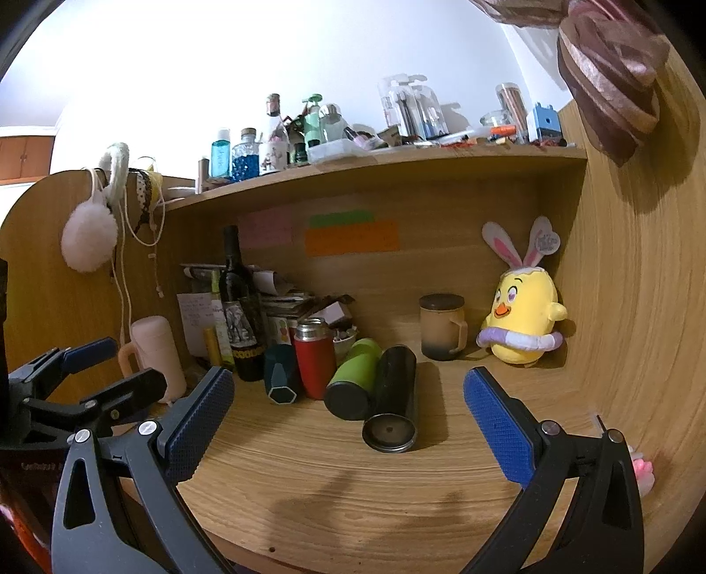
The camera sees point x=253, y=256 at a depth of 64.8cm.
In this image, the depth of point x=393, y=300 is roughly 58.8cm.
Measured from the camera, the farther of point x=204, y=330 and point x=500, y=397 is point x=204, y=330.
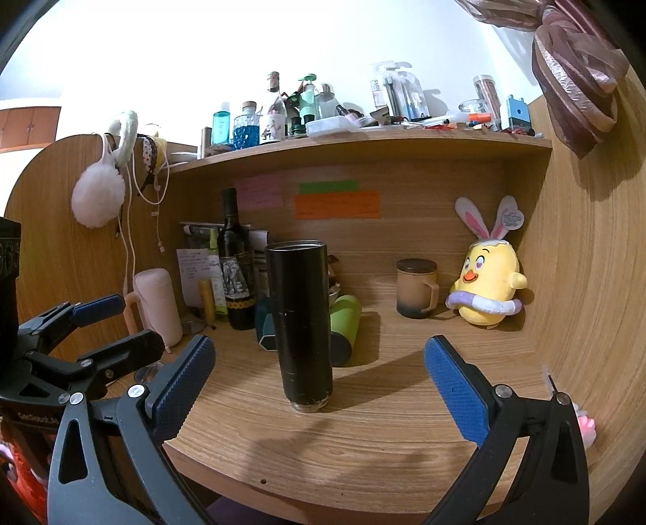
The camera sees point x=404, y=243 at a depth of 56.1cm.
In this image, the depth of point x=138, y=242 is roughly 42.5cm.
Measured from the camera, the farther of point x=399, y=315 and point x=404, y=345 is point x=399, y=315.
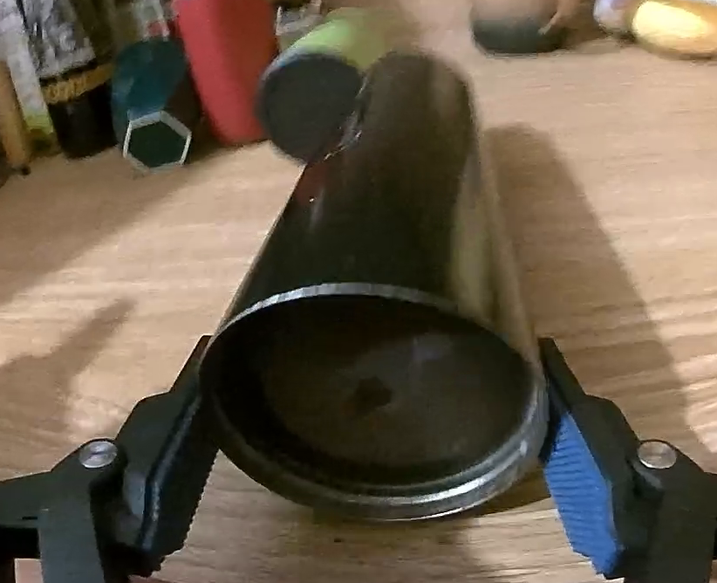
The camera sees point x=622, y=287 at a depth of 16.9cm.
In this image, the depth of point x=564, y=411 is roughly 9.2cm.
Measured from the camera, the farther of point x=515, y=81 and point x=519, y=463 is point x=515, y=81.
